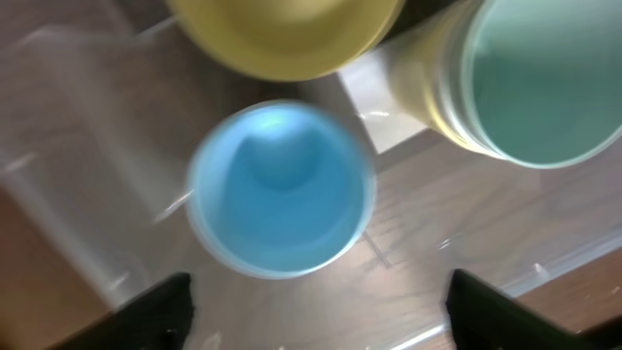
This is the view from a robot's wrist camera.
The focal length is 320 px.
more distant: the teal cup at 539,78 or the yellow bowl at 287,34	the yellow bowl
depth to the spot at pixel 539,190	27 centimeters
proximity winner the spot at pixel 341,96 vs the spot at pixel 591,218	the spot at pixel 341,96
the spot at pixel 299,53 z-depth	19 centimeters
